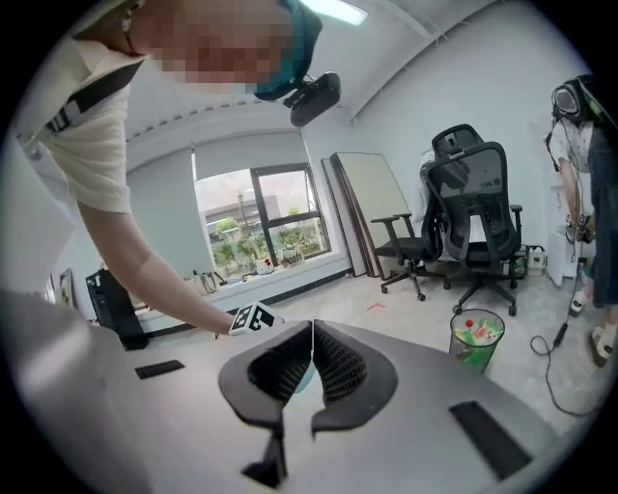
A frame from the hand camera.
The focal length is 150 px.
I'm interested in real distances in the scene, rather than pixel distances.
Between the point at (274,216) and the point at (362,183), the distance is 1.43 meters.
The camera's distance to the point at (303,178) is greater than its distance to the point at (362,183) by 0.38 meters.
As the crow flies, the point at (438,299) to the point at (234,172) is 2.93 meters.
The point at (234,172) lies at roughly 1.94 meters from the camera.
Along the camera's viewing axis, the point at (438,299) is 0.96 meters out.
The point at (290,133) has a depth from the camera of 2.19 meters.
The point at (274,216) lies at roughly 2.22 meters from the camera.
